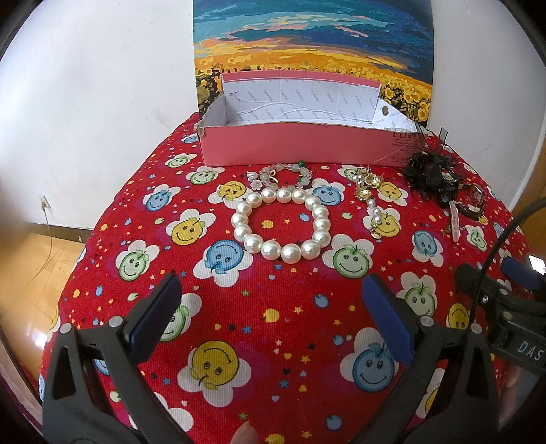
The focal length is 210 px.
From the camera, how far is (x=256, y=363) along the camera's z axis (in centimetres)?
9.1

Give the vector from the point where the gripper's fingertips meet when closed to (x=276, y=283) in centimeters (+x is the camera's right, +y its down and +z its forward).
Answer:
(0.5, 0.6, -0.5)

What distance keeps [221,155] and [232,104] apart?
0.16 m

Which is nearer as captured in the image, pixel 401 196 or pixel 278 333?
pixel 278 333

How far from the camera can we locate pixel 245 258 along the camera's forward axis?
140mm

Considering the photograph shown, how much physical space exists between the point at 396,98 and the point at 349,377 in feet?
1.50

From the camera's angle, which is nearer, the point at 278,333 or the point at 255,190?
the point at 278,333

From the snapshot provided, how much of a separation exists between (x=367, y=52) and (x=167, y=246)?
1.439 ft

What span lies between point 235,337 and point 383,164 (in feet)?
0.77

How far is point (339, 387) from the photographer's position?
7.7 centimetres

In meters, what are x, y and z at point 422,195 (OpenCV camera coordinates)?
(0.167, -0.024, 0.184)

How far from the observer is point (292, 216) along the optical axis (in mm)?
170

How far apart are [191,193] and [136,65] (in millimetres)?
426

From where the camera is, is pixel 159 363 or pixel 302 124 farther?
pixel 302 124

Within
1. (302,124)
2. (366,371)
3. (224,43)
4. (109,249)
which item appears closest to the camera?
(366,371)

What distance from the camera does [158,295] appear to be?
3.23 inches

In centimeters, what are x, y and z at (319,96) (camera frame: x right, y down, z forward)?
(8.6, -20.7, 30.7)

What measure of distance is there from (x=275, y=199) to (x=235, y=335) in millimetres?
119

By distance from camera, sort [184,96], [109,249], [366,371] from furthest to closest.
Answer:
[184,96], [109,249], [366,371]

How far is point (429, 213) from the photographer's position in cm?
16.7

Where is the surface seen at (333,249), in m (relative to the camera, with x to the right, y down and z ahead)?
(0.046, 0.022, 0.143)

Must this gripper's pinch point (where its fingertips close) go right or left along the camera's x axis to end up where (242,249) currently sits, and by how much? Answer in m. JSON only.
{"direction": "left", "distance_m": 0.018}

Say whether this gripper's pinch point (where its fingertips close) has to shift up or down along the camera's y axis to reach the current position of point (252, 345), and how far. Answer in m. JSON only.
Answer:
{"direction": "down", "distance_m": 0.034}

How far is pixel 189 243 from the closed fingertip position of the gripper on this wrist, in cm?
6.5

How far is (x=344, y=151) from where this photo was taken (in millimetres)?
209

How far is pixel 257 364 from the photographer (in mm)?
90

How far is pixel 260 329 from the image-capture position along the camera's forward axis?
0.10 meters
